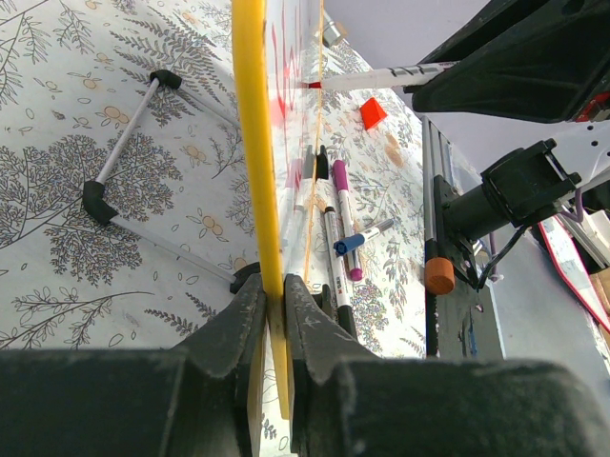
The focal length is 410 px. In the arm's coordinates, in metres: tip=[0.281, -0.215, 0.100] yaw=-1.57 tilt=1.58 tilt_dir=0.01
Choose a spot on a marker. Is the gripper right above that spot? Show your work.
Marker: pixel (414, 75)
Where the gripper would land: (162, 365)
Gap right in the picture: about 0.046 m
Gap up in the picture: about 0.118 m
Picture right, in the arm's axes = (cos(yaw), sin(yaw)) = (cos(-1.57), sin(-1.57)) = (0.001, -1.000)
Picture up, in the arm's axes = (-sin(yaw), cos(yaw)) = (1.000, 0.001)
Move = gap right * picture right + gap up * picture up = 0.046 * (0.001, -1.000) + 0.118 * (1.000, 0.001) = (0.118, -0.046) m
New position = tip + move = (0.281, -0.215) + (0.118, -0.046) = (0.399, -0.261) m
Length of the move = sqrt(0.118^2 + (-0.046)^2) = 0.127 m
Lined up (within 0.02 m)? 0.127 >= 0.02, so no
